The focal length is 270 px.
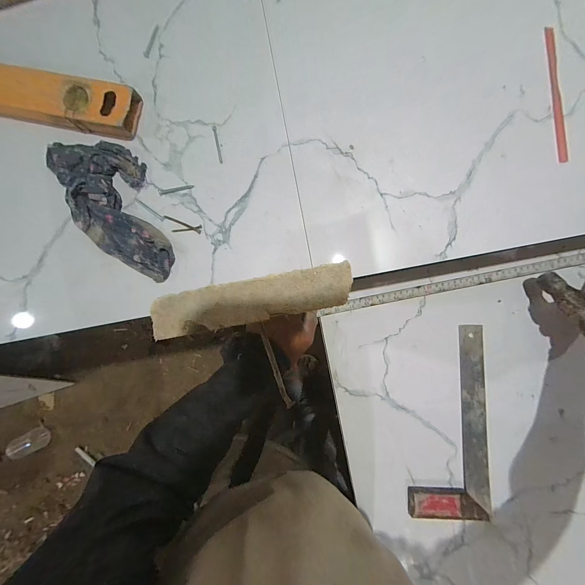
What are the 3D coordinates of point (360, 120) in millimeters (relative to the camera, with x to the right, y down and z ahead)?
(92, -231, 366)

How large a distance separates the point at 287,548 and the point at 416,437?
30.7cm

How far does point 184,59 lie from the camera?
0.383m

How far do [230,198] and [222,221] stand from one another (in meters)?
0.034

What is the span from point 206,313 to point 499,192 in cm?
41.4

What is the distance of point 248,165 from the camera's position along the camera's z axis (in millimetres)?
372

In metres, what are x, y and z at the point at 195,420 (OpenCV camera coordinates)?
(-0.116, 0.152, 0.324)

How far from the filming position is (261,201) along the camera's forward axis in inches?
14.52

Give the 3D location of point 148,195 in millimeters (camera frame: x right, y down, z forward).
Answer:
(-199, -134, 376)

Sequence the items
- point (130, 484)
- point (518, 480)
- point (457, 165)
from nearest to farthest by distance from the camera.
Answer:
point (130, 484)
point (457, 165)
point (518, 480)

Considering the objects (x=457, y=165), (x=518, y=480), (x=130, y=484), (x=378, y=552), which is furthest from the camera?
(x=518, y=480)

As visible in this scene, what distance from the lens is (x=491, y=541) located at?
16.96 inches

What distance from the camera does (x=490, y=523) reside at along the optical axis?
43.2cm

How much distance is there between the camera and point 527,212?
1.143ft

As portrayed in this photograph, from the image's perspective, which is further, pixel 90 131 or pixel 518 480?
pixel 518 480

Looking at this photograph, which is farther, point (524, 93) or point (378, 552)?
point (524, 93)

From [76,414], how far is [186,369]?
571mm

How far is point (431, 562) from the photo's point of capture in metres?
0.429

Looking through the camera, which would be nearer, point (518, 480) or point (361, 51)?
point (361, 51)

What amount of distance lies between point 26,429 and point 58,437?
129 millimetres

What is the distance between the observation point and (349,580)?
0.230m

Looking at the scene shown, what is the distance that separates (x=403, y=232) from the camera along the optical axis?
35.8 cm

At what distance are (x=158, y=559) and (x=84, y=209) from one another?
1.331 feet
